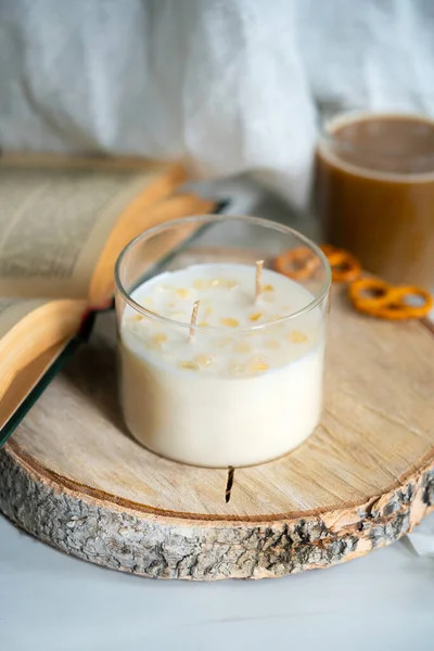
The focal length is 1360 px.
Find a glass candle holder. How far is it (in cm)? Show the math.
Pixel: (220, 340)
Edges: (220, 216), (220, 466)
Size in pixels = 466 - 216 = 250 px
Actual size ~ 11.1 cm
Depth = focal length * actual size / size in pixels = 1360 * 11.1 / 250 = 60.4 cm
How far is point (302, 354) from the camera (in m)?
0.59
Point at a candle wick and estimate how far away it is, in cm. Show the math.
Pixel: (193, 322)
Edges: (191, 342), (196, 301)
Size in pixels = sqrt((196 - 191)**2 + (342 - 301)**2) = 41 px
Actual size ~ 1.8 cm
Depth = focal length * actual size / size in pixels = 1360 * 1.8 / 41 = 59.7 cm
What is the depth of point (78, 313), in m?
0.65
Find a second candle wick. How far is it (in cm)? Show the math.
Pixel: (258, 278)
Edges: (255, 300), (259, 260)
Size in pixels = sqrt((259 - 255)**2 + (300 - 260)**2) = 40 px
Actual size ~ 1.8 cm
Depth = focal length * actual size / size in pixels = 1360 * 1.8 / 40 = 61.2 cm
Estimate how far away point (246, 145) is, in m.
0.77
